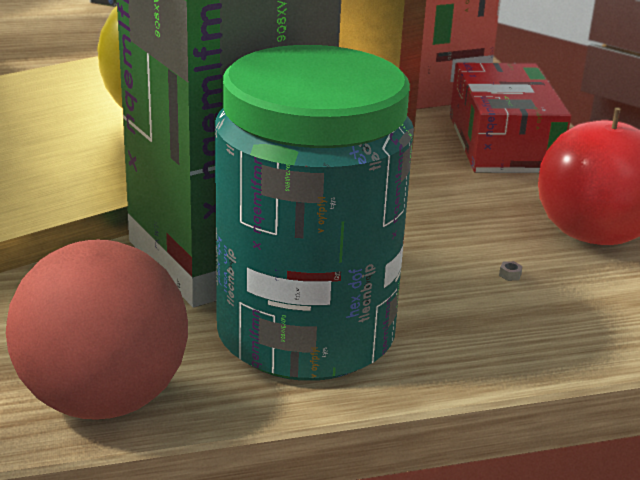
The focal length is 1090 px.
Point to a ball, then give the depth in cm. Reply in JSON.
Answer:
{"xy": [97, 329], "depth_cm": 37.4}

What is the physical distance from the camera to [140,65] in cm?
46.5

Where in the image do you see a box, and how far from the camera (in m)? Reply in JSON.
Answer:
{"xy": [506, 116], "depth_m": 0.597}

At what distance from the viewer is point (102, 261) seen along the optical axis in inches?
15.20

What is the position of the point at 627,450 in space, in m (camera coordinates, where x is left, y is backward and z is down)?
(-0.431, -1.521, 0.295)

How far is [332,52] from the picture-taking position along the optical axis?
430 mm

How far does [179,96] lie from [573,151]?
19.8 centimetres

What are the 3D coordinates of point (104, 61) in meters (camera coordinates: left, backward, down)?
(0.116, -0.583, -0.096)

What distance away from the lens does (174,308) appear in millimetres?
395

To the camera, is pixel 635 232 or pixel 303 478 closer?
pixel 303 478

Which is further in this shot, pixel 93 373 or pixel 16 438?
pixel 16 438

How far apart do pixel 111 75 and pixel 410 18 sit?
165mm

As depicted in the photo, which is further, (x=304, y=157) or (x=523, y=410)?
(x=523, y=410)

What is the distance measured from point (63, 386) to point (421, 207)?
252 millimetres

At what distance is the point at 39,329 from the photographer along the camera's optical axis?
1.236ft

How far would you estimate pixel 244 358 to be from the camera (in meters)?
0.44

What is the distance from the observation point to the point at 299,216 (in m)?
0.40

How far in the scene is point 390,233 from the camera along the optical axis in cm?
41.6

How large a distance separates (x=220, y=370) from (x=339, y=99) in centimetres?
12.6
